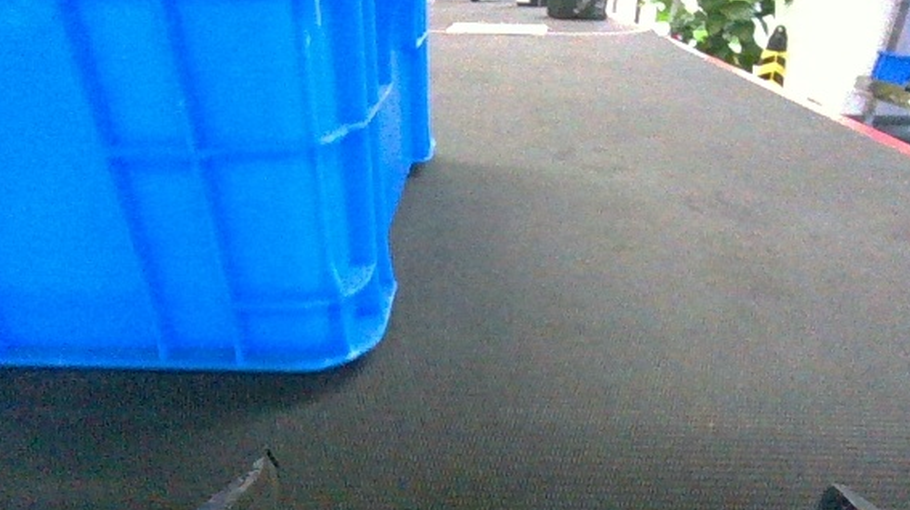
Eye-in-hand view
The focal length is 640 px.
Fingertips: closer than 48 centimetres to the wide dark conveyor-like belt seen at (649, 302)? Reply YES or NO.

YES

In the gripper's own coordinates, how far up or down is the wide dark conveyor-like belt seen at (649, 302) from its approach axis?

6.6 centimetres down

